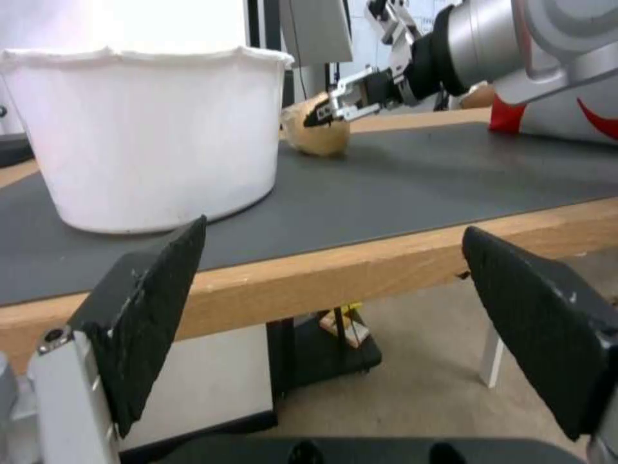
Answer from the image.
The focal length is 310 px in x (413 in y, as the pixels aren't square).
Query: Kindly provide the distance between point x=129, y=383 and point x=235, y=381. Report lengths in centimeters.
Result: 99.5 cm
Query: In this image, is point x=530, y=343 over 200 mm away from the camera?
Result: nope
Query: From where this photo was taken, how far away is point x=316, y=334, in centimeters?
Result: 131.1 cm
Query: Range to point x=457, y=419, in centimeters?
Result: 107.7 cm
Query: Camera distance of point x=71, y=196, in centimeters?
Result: 23.5 cm
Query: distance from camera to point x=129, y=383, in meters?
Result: 0.078 m
